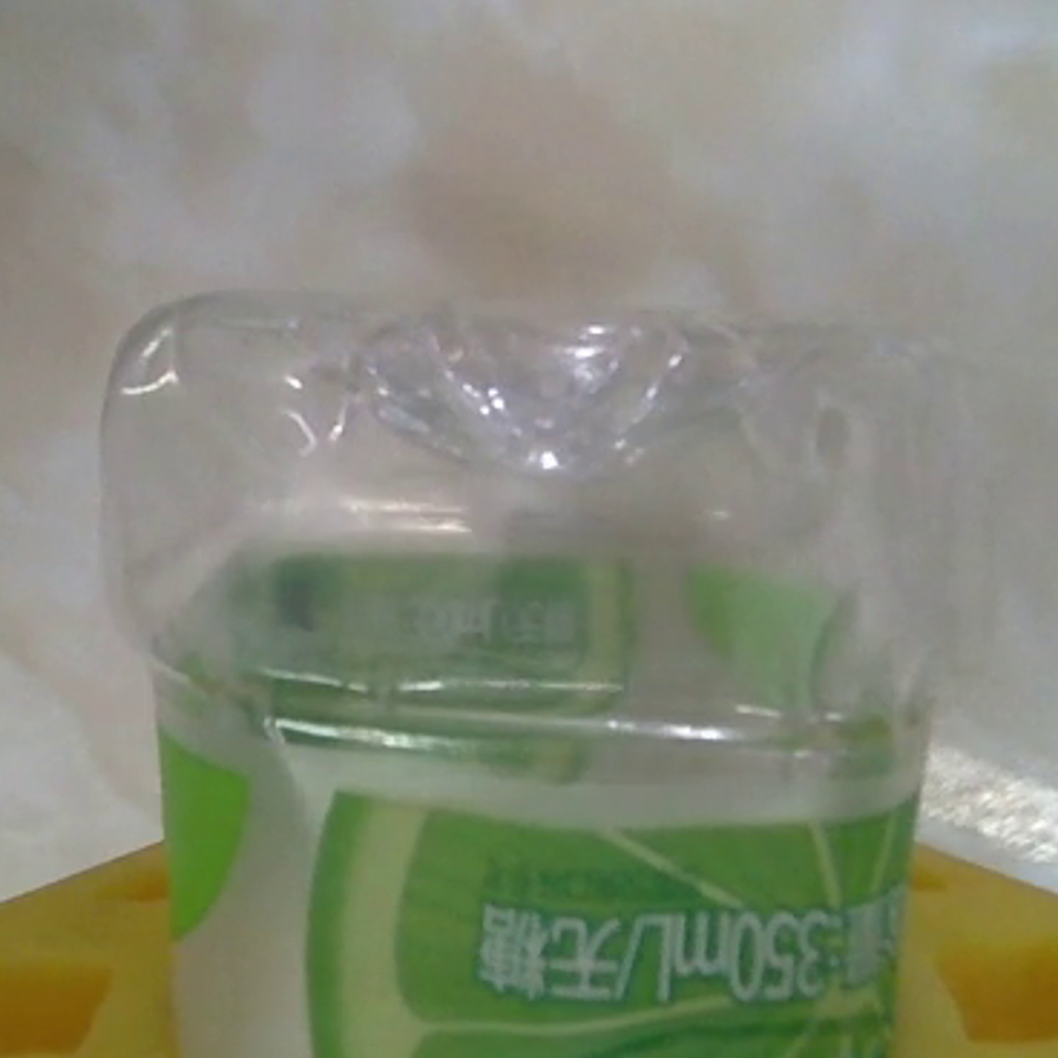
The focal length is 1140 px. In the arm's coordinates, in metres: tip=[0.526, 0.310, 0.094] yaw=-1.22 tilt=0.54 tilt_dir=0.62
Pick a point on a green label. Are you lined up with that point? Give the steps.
Green label: pixel (518, 981)
Going straight down, the gripper lands at: (491, 887)
Offset right in the image: about 0.008 m
Offset up in the image: about 0.008 m (measured parallel to the ground, though from here the point appears below the landing spot)
Image right, in the arm's axes = (cos(yaw), sin(yaw)) = (cos(-1.22), sin(-1.22)) = (0.344, -0.939)
Image up, in the arm's axes = (-sin(yaw), cos(yaw)) = (0.939, 0.344)
Move = offset right * image right + offset up * image up = 0.008 * (0.344, -0.939) + 0.008 * (0.939, 0.344) = (0.010, -0.005) m
Target = tip + move = (0.526, 0.310) + (0.010, -0.005) = (0.536, 0.305) m
Length of the move = sqrt(0.010^2 + (-0.005)^2) = 0.011 m
Lined up (within 0.02 m)? 0.011 < 0.02, so yes
